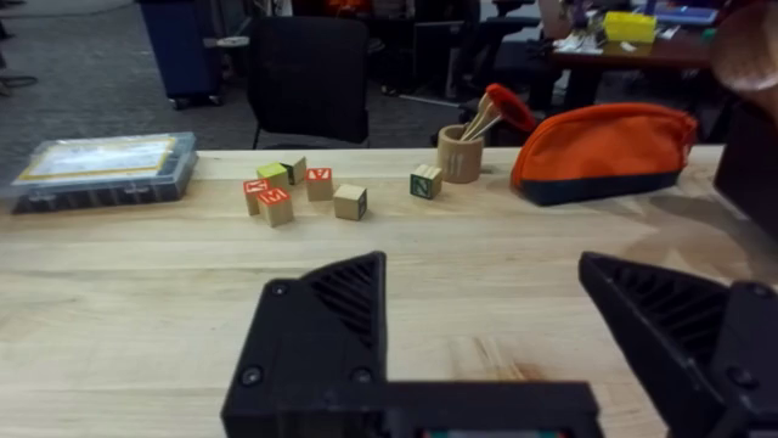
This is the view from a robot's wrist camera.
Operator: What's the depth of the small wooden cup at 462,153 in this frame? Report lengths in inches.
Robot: about 22.0 inches
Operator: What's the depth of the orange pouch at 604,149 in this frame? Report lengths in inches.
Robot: about 21.0 inches
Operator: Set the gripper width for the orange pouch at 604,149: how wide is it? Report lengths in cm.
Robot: about 11.3 centimeters
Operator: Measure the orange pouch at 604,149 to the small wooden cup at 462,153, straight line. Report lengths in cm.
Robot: about 16.9 centimeters
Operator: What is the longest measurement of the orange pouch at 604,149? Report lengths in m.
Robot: about 0.234 meters
